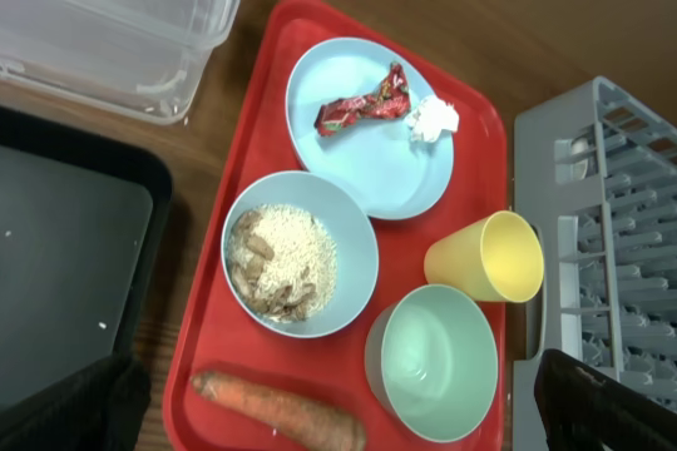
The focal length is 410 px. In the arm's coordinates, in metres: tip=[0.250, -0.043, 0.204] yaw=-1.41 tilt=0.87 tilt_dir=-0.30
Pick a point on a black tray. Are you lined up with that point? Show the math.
Black tray: at (55, 193)
Going straight down, the gripper lands at: (195, 357)
Offset right in the picture ≈ -0.098 m
Offset up in the picture ≈ 0.101 m
Picture right, in the arm's axes = (cos(yaw), sin(yaw)) = (cos(-1.41), sin(-1.41)) = (0.160, -0.987)
Picture up, in the arm's axes = (-sin(yaw), cos(yaw)) = (0.987, 0.160)
Move = offset right × picture right + offset up × picture up = -0.098 × (0.160, -0.987) + 0.101 × (0.987, 0.160) = (0.084, 0.113) m
New position = tip + move = (0.250, -0.043) + (0.084, 0.113) = (0.334, 0.070) m
Distance to move = √(0.084² + 0.113²) = 0.141 m
Lined up (within 0.02 m)? 0.141 ≥ 0.02, so no
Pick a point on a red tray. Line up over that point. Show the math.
Red tray: at (311, 367)
Going straight down, the gripper lands at: (195, 357)
Offset right in the picture ≈ 0.088 m
Offset up in the picture ≈ -0.007 m
Picture right, in the arm's axes = (cos(yaw), sin(yaw)) = (cos(-1.41), sin(-1.41)) = (0.160, -0.987)
Picture up, in the arm's axes = (-sin(yaw), cos(yaw)) = (0.987, 0.160)
Move = offset right × picture right + offset up × picture up = 0.088 × (0.160, -0.987) + (-0.007) × (0.987, 0.160) = (0.007, -0.088) m
New position = tip + move = (0.250, -0.043) + (0.007, -0.088) = (0.257, -0.131) m
Distance to move = √(0.007² + (-0.088)²) = 0.088 m
Lined up to begin with (within 0.02 m)? 0.088 ≥ 0.02, so no
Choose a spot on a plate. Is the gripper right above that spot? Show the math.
Plate: at (393, 171)
Going straight down, the gripper lands at: (195, 357)
Offset right in the picture ≈ 0.167 m
Offset up in the picture ≈ 0.175 m
Picture right, in the arm's axes = (cos(yaw), sin(yaw)) = (cos(-1.41), sin(-1.41)) = (0.160, -0.987)
Picture up, in the arm's axes = (-sin(yaw), cos(yaw)) = (0.987, 0.160)
Move = offset right × picture right + offset up × picture up = 0.167 × (0.160, -0.987) + 0.175 × (0.987, 0.160) = (0.199, -0.137) m
New position = tip + move = (0.250, -0.043) + (0.199, -0.137) = (0.449, -0.180) m
Distance to move = √(0.199² + (-0.137)²) = 0.242 m
Lined up (within 0.02 m)? 0.242 ≥ 0.02, so no
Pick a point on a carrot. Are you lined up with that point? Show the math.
Carrot: at (317, 425)
Going straight down, the gripper lands at: (195, 357)
Offset right in the picture ≈ 0.080 m
Offset up in the picture ≈ -0.043 m
Picture right, in the arm's axes = (cos(yaw), sin(yaw)) = (cos(-1.41), sin(-1.41)) = (0.160, -0.987)
Picture up, in the arm's axes = (-sin(yaw), cos(yaw)) = (0.987, 0.160)
Move = offset right × picture right + offset up × picture up = 0.080 × (0.160, -0.987) + (-0.043) × (0.987, 0.160) = (-0.030, -0.086) m
New position = tip + move = (0.250, -0.043) + (-0.030, -0.086) = (0.220, -0.129) m
Distance to move = √((-0.030)² + (-0.086)²) = 0.091 m
Lined up (within 0.02 m)? 0.091 ≥ 0.02, so no
